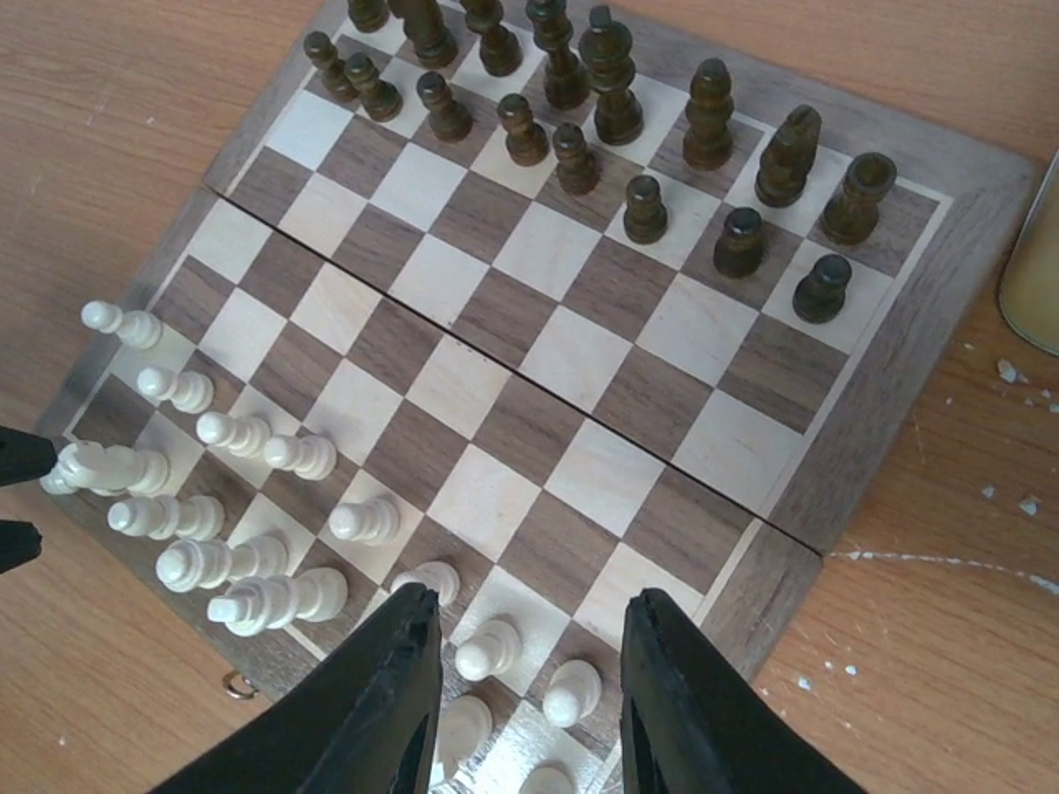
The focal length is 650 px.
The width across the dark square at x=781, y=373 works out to 0.030 m.
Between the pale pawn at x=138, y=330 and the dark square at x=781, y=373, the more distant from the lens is the pale pawn.
